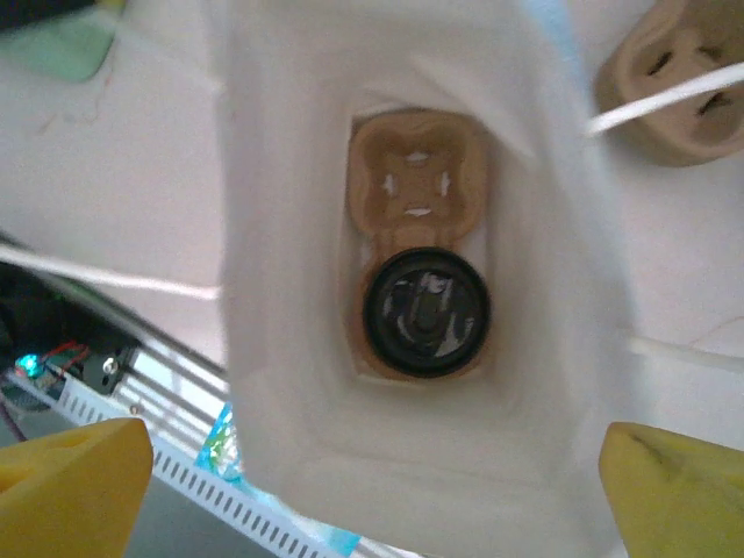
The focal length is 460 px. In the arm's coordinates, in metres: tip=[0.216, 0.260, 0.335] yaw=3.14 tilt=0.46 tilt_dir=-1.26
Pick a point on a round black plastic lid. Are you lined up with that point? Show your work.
Round black plastic lid: at (426, 312)
Going straight down, the gripper lands at: (422, 321)
Offset right in the image: about 0.002 m
Offset up in the image: about 0.006 m
Image right, in the arm's axes = (cos(yaw), sin(yaw)) = (cos(3.14), sin(3.14)) = (-1.000, 0.002)
Image up, in the arm's axes = (-sin(yaw), cos(yaw)) = (-0.002, -1.000)
Move = offset right * image right + offset up * image up = 0.002 * (-1.000, 0.002) + 0.006 * (-0.002, -1.000) = (-0.002, -0.006) m
Goal = tip + move = (0.216, 0.260) + (-0.002, -0.006) = (0.214, 0.254) m
Length of the move = sqrt((-0.002)^2 + (-0.006)^2) = 0.006 m
Lined up (within 0.02 m)? 0.006 < 0.02, so yes
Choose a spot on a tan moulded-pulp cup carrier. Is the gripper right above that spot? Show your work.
Tan moulded-pulp cup carrier: at (413, 174)
Going straight down, the gripper lands at: (422, 321)
Offset right in the image: about -0.013 m
Offset up in the image: about 0.116 m
Image right, in the arm's axes = (cos(yaw), sin(yaw)) = (cos(3.14), sin(3.14)) = (-1.000, 0.002)
Image up, in the arm's axes = (-sin(yaw), cos(yaw)) = (-0.002, -1.000)
Move = offset right * image right + offset up * image up = -0.013 * (-1.000, 0.002) + 0.116 * (-0.002, -1.000) = (0.013, -0.116) m
Goal = tip + move = (0.216, 0.260) + (0.013, -0.116) = (0.229, 0.144) m
Length of the move = sqrt(0.013^2 + (-0.116)^2) = 0.117 m
Lined up (within 0.02 m)? 0.117 >= 0.02, so no
